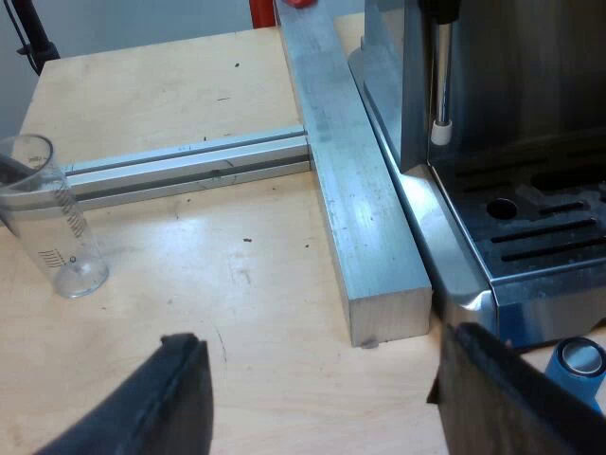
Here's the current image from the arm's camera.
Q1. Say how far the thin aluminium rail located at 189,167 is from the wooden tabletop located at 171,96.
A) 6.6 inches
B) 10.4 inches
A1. A

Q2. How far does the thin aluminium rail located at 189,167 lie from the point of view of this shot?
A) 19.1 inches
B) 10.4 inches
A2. A

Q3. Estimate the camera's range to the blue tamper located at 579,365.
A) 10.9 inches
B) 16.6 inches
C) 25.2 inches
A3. A

